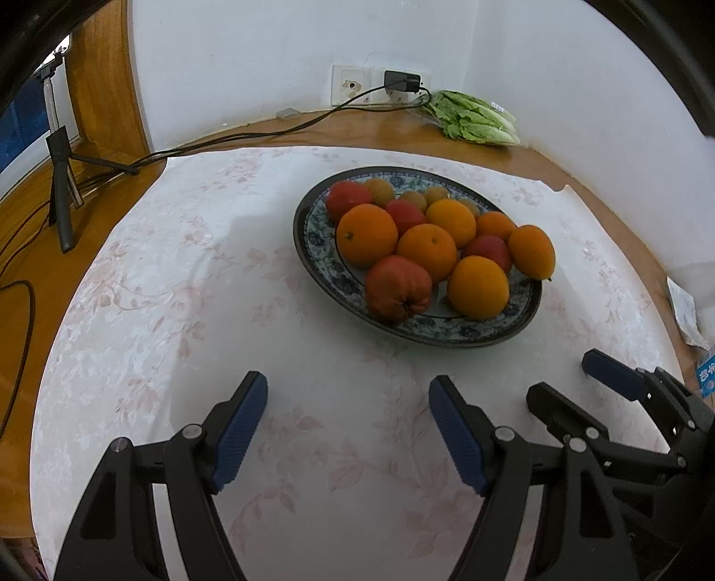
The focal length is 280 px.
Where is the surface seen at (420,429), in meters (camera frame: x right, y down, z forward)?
(0.034, 0.058, 0.115)

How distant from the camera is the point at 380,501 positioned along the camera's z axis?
9.4 centimetres

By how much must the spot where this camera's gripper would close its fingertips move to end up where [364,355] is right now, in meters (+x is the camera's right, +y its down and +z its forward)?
(0.010, -0.010, 0.005)

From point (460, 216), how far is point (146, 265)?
0.221 meters

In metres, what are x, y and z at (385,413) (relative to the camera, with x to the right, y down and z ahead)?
(0.018, 0.050, 0.119)

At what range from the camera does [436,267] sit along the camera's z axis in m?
0.137

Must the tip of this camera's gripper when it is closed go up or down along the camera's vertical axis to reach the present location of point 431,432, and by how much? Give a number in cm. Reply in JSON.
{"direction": "down", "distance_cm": 2.5}

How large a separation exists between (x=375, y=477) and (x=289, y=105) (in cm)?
52.1

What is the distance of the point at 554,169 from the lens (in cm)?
40.9

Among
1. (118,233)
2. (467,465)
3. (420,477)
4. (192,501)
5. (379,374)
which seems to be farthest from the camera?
(118,233)

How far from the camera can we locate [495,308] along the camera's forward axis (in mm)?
131

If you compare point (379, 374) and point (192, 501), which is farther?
point (379, 374)

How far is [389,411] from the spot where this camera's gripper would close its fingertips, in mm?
27

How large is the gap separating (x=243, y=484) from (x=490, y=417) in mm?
122

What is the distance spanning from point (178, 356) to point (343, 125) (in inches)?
15.37

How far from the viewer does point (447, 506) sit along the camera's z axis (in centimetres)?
9.2

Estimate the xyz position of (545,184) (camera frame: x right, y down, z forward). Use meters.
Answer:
(0.332, -0.201, 0.333)

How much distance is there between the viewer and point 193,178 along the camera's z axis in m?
0.232

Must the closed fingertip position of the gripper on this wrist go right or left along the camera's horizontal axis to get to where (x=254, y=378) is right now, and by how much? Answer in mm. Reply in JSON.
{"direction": "left", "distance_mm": 37}

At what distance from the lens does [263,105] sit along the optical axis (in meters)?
0.356

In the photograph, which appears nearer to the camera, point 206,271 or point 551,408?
point 551,408

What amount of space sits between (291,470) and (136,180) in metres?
0.383

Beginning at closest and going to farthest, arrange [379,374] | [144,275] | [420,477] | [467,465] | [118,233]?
[467,465], [420,477], [379,374], [144,275], [118,233]

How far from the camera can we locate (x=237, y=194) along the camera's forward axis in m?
0.212

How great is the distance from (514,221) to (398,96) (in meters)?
0.445

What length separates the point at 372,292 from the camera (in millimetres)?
124

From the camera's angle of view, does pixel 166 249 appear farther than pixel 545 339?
Yes
